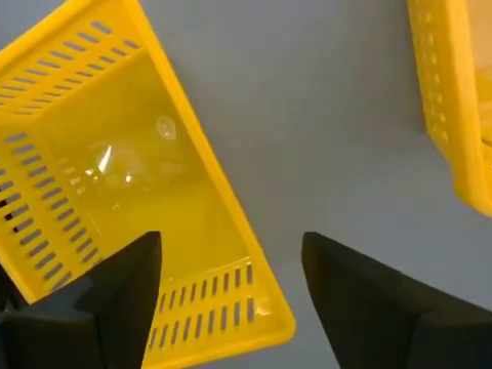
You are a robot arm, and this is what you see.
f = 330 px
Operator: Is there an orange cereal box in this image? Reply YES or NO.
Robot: NO
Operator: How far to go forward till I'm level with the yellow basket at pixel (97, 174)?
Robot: That'd be 12.9 cm.
